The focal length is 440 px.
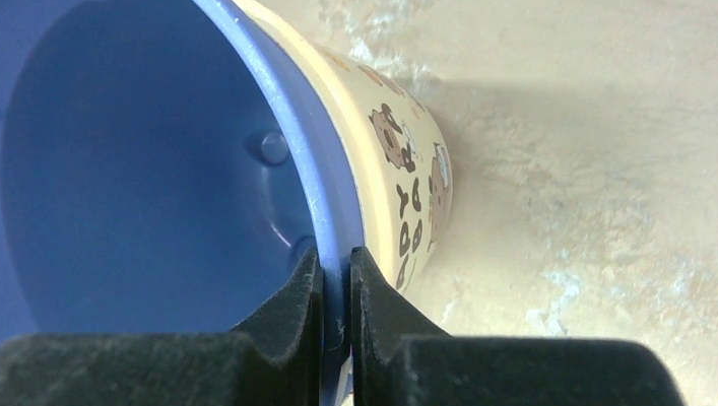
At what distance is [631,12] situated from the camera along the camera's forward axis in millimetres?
357

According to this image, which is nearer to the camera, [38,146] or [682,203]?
[38,146]

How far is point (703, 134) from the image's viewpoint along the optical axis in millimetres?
339

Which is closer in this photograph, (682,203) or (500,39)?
(682,203)

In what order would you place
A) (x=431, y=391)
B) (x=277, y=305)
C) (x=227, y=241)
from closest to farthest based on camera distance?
(x=431, y=391) < (x=277, y=305) < (x=227, y=241)

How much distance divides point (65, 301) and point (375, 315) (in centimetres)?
23.8

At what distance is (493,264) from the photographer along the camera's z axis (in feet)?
1.29

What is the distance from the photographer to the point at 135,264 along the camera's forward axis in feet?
0.87

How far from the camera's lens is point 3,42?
0.20m

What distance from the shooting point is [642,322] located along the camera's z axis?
0.35 meters

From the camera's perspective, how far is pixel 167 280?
27.0 cm

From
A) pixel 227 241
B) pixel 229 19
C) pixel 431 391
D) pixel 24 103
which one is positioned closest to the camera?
pixel 431 391

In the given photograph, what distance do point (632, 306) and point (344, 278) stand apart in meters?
0.33

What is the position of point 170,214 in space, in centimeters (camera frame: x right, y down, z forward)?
(-12.1, 0.8, 27.7)

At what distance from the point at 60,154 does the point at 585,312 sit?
0.39 m

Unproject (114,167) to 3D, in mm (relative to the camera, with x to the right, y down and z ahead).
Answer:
(-147, -21, 258)

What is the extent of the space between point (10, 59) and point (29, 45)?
0.040 feet

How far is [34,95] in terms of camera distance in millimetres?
223

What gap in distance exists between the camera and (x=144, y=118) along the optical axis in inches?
10.02

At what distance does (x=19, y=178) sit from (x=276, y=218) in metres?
0.15

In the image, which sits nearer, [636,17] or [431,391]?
[431,391]

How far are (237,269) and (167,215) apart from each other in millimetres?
57

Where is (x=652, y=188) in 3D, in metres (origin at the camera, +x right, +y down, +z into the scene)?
(0.229, -0.011, 0.350)
